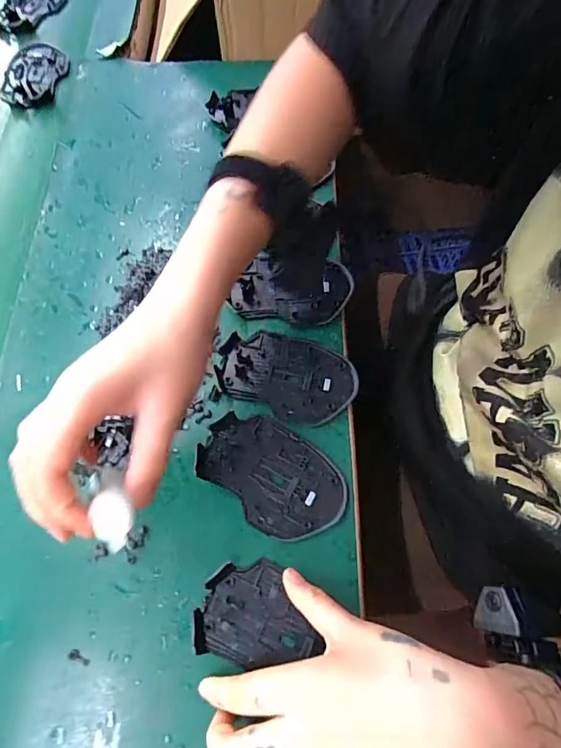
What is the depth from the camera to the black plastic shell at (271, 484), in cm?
34.7
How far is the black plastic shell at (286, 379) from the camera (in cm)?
38.3
